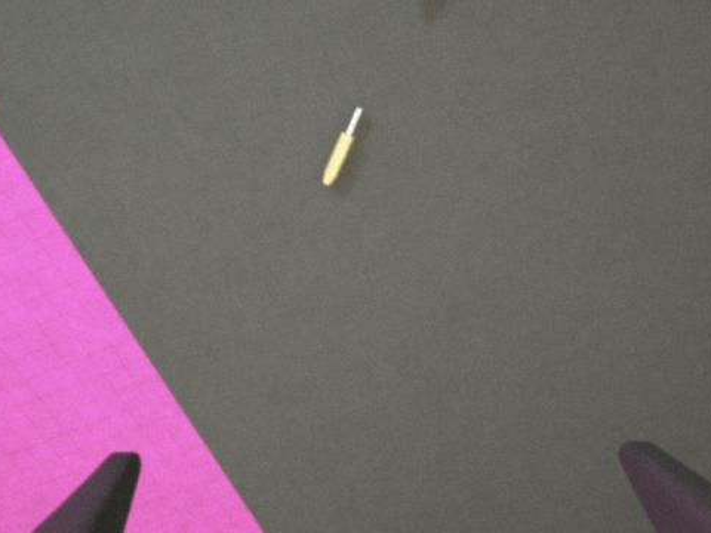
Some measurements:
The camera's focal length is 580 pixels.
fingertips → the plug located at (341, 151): 12 in
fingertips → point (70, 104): 13 in
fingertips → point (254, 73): 12 in
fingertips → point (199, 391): 15 in
